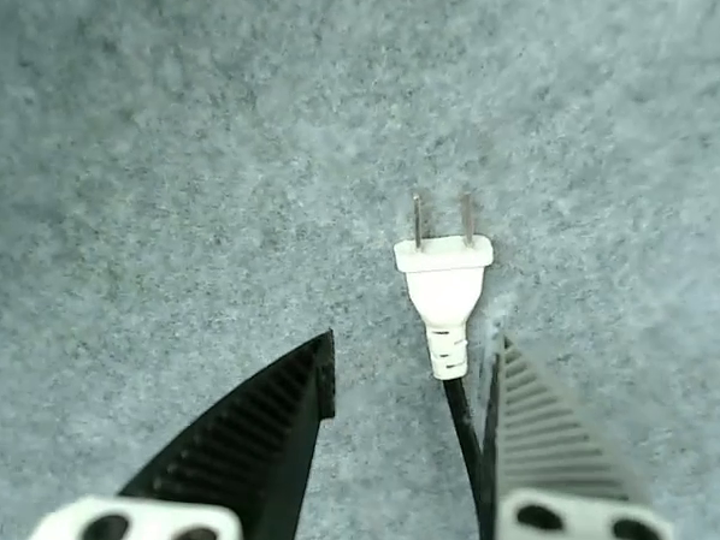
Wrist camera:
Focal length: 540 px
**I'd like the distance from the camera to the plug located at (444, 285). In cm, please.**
14 centimetres

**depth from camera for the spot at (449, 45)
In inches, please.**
5 inches

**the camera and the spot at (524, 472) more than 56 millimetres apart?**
yes

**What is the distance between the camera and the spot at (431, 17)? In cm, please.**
12 centimetres

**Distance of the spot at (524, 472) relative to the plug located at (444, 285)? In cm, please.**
6 centimetres

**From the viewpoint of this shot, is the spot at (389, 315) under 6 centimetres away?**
no

